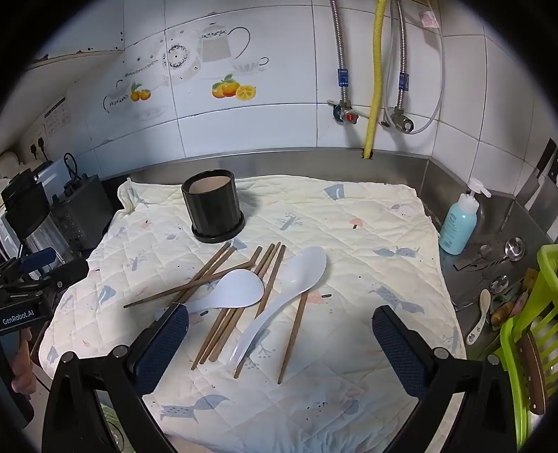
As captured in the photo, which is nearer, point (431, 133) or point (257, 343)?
point (257, 343)

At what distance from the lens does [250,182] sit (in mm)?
518

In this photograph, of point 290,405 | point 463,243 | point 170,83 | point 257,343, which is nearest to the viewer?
point 290,405

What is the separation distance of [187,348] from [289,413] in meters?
0.16

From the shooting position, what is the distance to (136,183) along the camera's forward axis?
0.52 meters

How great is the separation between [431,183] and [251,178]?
46.5cm

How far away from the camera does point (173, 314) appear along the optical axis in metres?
0.09

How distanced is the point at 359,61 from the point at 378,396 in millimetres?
588

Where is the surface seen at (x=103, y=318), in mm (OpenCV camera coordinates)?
(-316, 158, 270)

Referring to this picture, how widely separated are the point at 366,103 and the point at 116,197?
2.408 feet

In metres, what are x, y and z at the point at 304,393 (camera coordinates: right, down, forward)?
(0.029, 0.187, 0.192)

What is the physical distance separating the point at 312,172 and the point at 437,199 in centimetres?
32.8

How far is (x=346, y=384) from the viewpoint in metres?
0.19

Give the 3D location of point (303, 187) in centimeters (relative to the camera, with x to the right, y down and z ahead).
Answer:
(5.6, -9.0, 50.0)

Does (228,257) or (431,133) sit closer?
(228,257)

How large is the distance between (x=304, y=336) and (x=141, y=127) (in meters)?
0.60

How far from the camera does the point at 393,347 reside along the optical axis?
76mm

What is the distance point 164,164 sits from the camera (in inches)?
19.64

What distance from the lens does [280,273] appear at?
34.3 centimetres

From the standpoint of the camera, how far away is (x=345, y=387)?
0.626 feet

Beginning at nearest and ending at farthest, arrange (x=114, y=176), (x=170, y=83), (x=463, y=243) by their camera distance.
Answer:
(x=463, y=243), (x=170, y=83), (x=114, y=176)

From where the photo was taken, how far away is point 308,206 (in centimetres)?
48.3

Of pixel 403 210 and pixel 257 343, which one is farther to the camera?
pixel 403 210
